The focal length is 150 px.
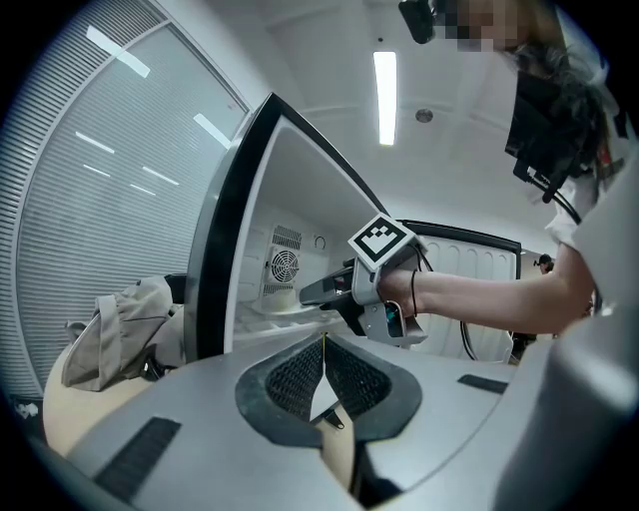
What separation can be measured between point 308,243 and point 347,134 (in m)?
2.838

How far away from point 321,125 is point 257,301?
2.963 metres

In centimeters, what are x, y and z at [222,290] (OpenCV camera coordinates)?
(-7.4, 2.6, 10.0)

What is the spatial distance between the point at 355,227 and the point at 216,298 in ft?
1.251

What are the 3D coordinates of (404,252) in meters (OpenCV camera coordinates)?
(0.114, -0.006, 0.189)

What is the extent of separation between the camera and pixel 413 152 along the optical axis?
88.83 inches

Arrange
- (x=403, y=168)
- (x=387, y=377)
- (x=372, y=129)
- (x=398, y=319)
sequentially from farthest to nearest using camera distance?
(x=403, y=168) > (x=372, y=129) > (x=398, y=319) > (x=387, y=377)

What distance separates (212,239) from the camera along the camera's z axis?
0.306 feet

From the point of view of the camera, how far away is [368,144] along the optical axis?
2.354 meters

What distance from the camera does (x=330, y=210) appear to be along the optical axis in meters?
0.330

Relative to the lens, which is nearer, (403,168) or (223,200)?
(223,200)

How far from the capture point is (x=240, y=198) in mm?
105

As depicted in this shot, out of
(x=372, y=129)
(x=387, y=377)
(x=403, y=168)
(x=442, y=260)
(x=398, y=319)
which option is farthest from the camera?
(x=403, y=168)

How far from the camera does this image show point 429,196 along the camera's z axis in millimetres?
2294

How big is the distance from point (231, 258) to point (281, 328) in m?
0.127

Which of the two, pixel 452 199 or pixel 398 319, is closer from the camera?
pixel 398 319

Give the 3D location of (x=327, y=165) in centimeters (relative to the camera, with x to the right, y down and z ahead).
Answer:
(1.0, -12.5, 18.7)

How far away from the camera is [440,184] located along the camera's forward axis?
221.7 centimetres

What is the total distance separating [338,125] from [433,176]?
6.503ft

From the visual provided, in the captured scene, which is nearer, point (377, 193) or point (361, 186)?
point (361, 186)

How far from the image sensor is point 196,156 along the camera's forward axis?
2.420 ft

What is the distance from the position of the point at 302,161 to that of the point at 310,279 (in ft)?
1.106

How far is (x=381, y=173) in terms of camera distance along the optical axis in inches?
104.59
